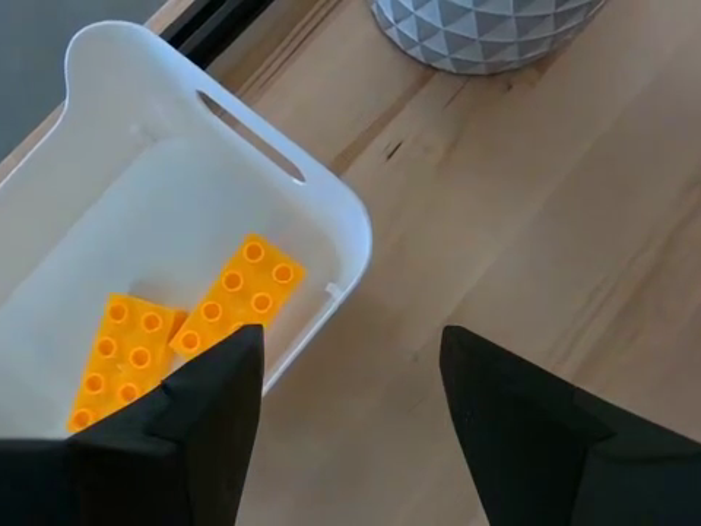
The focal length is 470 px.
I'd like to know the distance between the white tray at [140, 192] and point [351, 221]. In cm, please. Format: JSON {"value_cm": 12}
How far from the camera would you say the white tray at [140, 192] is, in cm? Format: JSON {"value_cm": 24}
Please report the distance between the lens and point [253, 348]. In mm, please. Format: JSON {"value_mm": 91}
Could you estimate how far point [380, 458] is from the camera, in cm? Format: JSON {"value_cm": 22}
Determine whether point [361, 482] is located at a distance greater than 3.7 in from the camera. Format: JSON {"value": true}
